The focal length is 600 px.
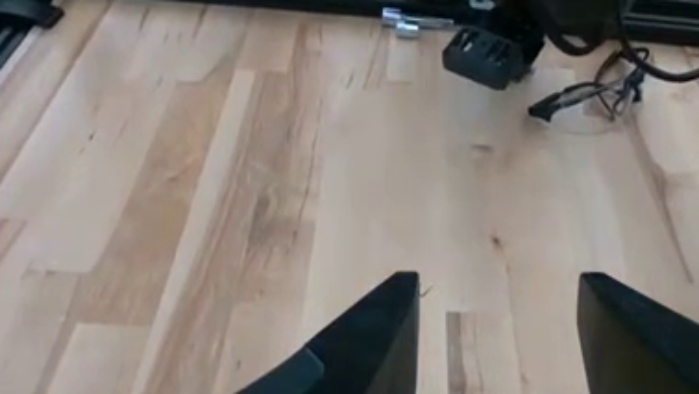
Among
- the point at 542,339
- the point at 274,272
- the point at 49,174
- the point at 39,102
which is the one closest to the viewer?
the point at 542,339

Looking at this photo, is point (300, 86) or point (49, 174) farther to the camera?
point (300, 86)

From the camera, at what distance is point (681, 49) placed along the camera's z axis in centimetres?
58.0

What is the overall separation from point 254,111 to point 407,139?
12.7 centimetres

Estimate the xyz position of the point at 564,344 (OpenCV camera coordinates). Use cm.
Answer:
(13.7, 9.5, 36.6)

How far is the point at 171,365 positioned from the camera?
365 millimetres

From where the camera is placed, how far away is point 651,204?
0.442 meters

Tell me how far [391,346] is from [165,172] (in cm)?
41.1

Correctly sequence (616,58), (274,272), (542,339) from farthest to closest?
1. (616,58)
2. (274,272)
3. (542,339)

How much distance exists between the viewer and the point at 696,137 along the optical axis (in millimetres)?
493

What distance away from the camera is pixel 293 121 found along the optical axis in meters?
0.498

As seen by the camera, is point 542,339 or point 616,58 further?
point 616,58

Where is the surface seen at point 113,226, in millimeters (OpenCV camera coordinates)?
(-155, 20, 430)

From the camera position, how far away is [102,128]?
0.490m

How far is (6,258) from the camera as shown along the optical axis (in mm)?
414

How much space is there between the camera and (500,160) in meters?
0.472

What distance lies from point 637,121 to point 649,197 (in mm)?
92

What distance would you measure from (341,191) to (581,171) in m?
0.194

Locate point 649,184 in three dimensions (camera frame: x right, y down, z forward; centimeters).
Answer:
(24.4, -1.0, 45.6)

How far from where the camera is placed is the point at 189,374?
360 millimetres

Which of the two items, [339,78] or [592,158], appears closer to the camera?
[592,158]

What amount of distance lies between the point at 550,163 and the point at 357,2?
0.253 meters

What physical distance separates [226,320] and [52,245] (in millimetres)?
129
